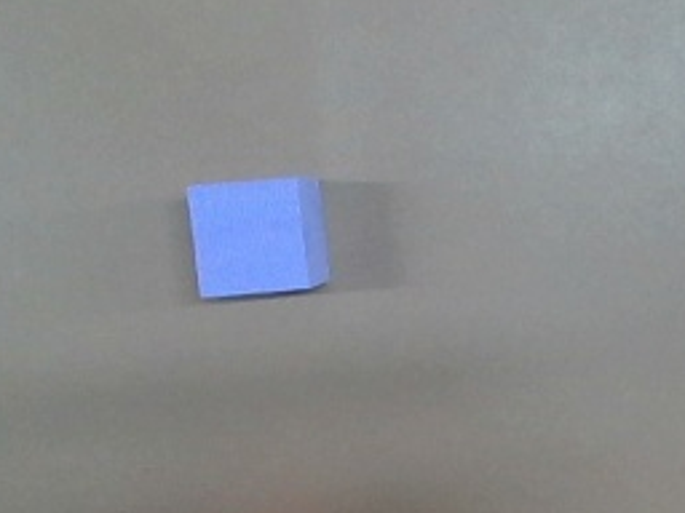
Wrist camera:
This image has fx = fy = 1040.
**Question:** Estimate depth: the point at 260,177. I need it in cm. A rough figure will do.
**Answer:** 63

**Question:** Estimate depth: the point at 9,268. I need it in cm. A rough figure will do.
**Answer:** 66

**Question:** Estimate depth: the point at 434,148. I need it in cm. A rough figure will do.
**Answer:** 61

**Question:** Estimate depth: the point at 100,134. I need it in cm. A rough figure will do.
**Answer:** 64

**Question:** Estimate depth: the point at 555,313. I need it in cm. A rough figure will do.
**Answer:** 60

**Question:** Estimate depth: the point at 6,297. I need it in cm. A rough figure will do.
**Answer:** 66

